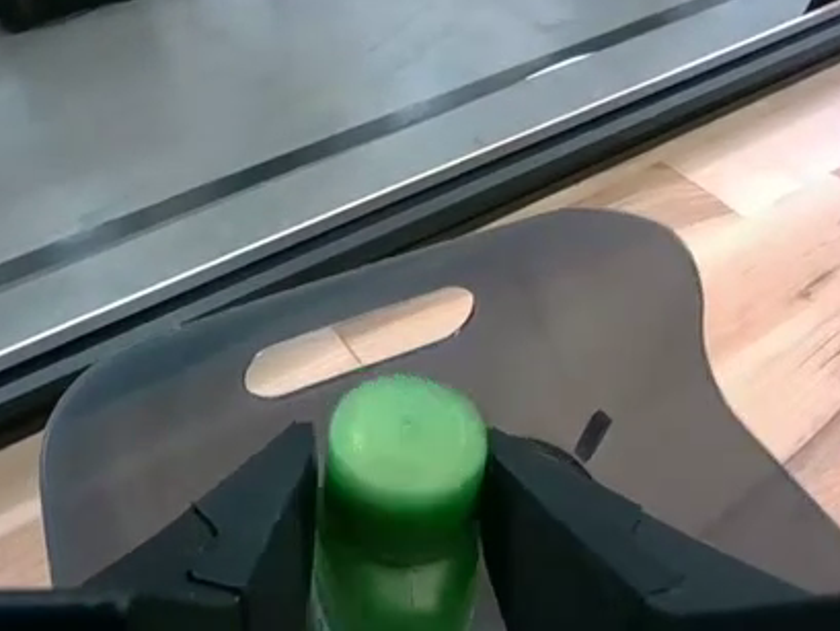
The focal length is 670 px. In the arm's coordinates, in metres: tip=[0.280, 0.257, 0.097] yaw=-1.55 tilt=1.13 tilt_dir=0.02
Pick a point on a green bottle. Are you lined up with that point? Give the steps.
Green bottle: pixel (407, 436)
Going straight down, the gripper lands at: (396, 453)
Error right in the image ≈ 0.000 m
Error up in the image ≈ -0.008 m (as if seen from straight overhead; perspective puts the point's pixel above the landing spot)
Image right, in the arm's axes = (cos(yaw), sin(yaw)) = (cos(-1.55), sin(-1.55)) = (0.021, -1.000)
Image up, in the arm's axes = (-sin(yaw), cos(yaw)) = (1.000, 0.021)
Move = error right * image right + error up * image up = 0.000 * (0.021, -1.000) + (-0.008) * (1.000, 0.021) = (-0.008, 0.000) m
New position = tip + move = (0.280, 0.257) + (-0.008, 0.000) = (0.272, 0.257) m
Distance to move = sqrt((-0.008)^2 + 0.000^2) = 0.008 m
Lined up (within 0.02 m)? 0.008 < 0.02, so yes
